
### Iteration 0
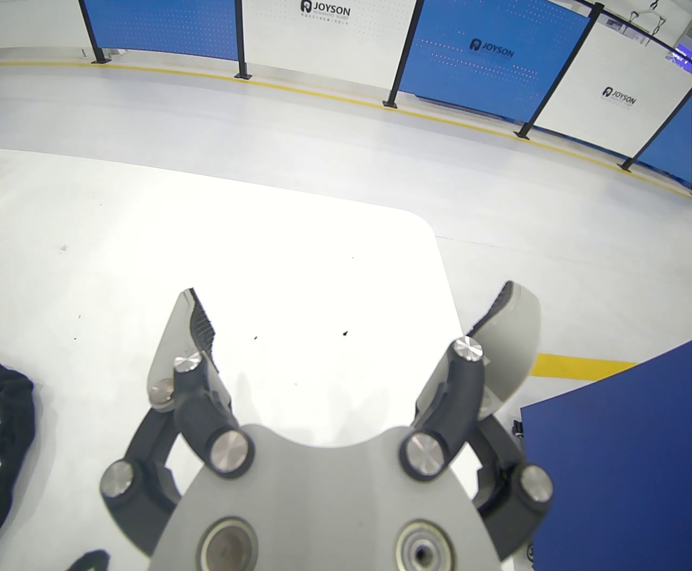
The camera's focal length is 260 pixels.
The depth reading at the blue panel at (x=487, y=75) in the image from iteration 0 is 7 feet.
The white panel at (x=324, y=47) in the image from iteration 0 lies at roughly 7 feet from the camera.

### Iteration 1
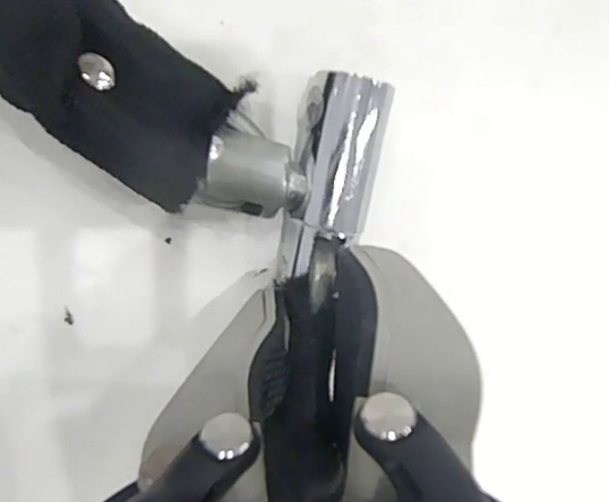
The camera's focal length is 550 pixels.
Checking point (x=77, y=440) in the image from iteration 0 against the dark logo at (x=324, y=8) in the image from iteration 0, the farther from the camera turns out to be the dark logo at (x=324, y=8) in the image from iteration 0.

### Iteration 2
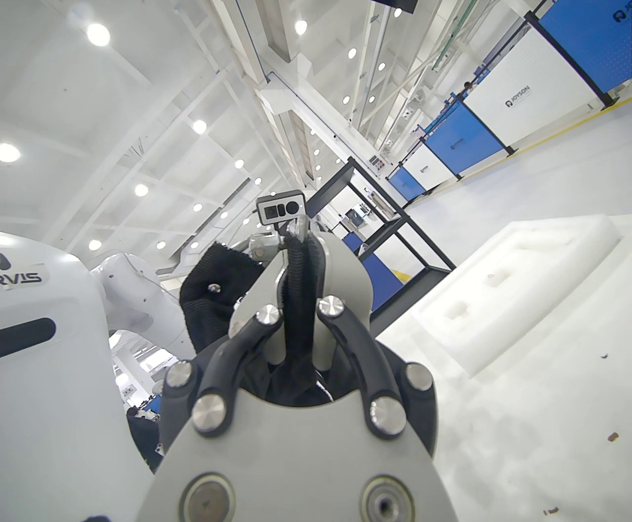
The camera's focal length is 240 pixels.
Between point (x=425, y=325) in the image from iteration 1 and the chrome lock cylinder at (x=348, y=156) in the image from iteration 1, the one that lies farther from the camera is the chrome lock cylinder at (x=348, y=156) in the image from iteration 1.
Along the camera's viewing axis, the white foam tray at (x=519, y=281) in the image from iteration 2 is 1 foot out.
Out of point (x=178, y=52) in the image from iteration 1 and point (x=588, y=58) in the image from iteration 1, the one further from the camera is point (x=588, y=58) in the image from iteration 1.
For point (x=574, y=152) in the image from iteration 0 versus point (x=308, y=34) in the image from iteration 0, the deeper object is point (x=574, y=152) in the image from iteration 0.
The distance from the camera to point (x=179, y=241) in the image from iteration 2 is 16 feet.
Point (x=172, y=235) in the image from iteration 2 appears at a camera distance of 15 feet.
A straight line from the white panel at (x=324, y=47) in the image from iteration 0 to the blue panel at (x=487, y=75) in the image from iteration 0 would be 5 feet long.
